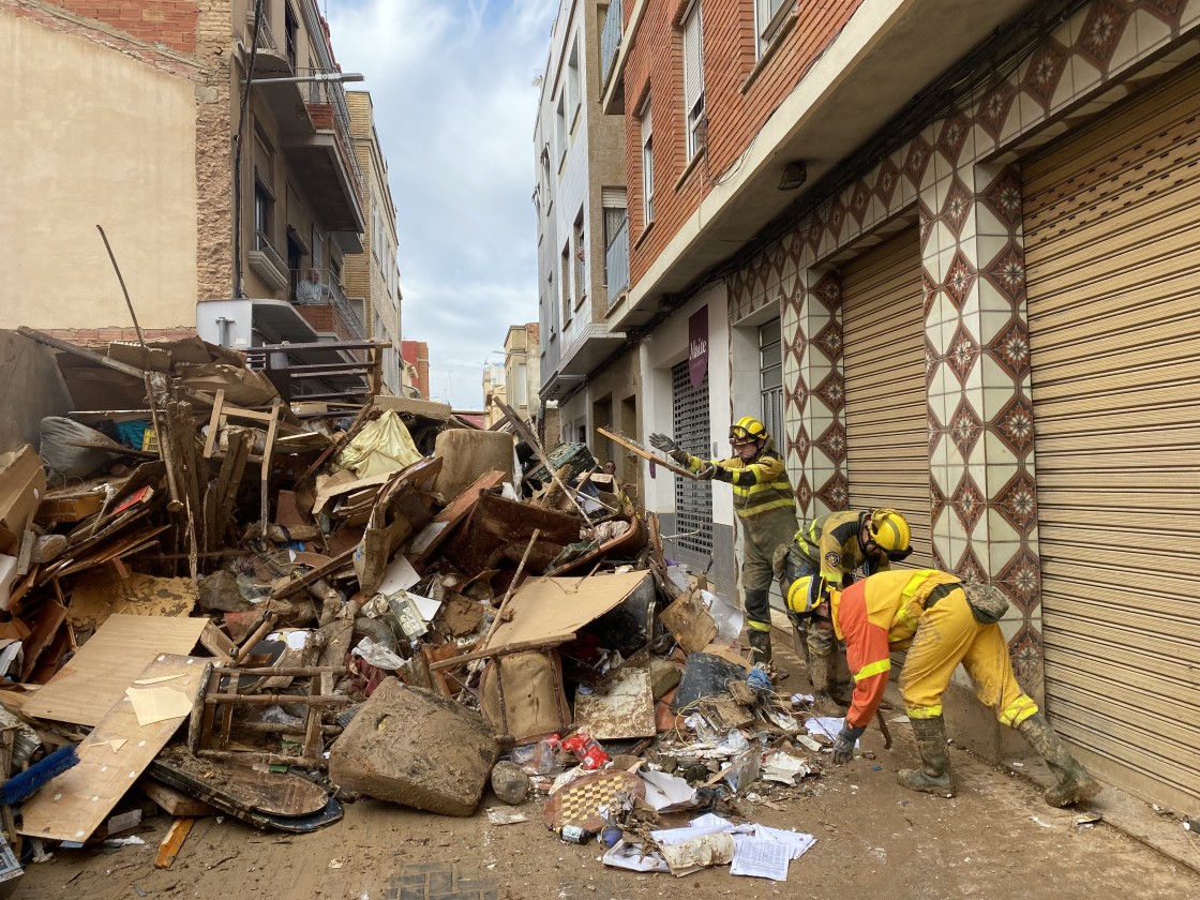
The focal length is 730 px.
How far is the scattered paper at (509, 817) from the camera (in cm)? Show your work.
Edges: (486, 817), (525, 813)
Real size ≈ 18.4 cm
Size in the image = √((525 - 486)² + (817 - 813)²) = 39 px
Distance = focal length · real size / size in the image = 730 · 18.4 / 39 = 344.4 cm
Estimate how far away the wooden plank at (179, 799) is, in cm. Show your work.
Edges: (139, 782), (211, 816)
Real size ≈ 38.0 cm
Size in the image = √((211 - 139)² + (816 - 782)²) = 80 px
Distance = focal length · real size / size in the image = 730 · 38.0 / 80 = 346.8 cm
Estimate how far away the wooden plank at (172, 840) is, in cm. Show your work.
Edges: (185, 818), (158, 868)
Real size ≈ 25.3 cm
Size in the image = √((185 - 158)² + (868 - 818)²) = 57 px
Distance = focal length · real size / size in the image = 730 · 25.3 / 57 = 324.0 cm
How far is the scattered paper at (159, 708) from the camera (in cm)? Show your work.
Edges: (132, 707), (187, 696)
Real size ≈ 29.3 cm
Size in the image = √((187 - 132)² + (707 - 696)²) = 56 px
Distance = focal length · real size / size in the image = 730 · 29.3 / 56 = 381.9 cm
